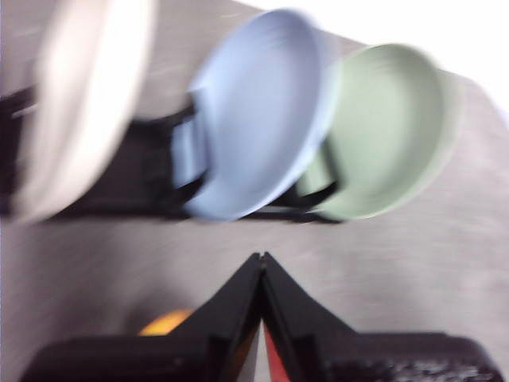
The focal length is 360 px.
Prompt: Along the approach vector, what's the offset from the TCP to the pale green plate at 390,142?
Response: I'd say 28.4 cm.

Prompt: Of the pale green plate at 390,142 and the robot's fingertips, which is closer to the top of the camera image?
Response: The pale green plate at 390,142 is nearer the top of the camera image than the robot's fingertips.

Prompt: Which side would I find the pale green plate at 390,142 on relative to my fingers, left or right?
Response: Right.

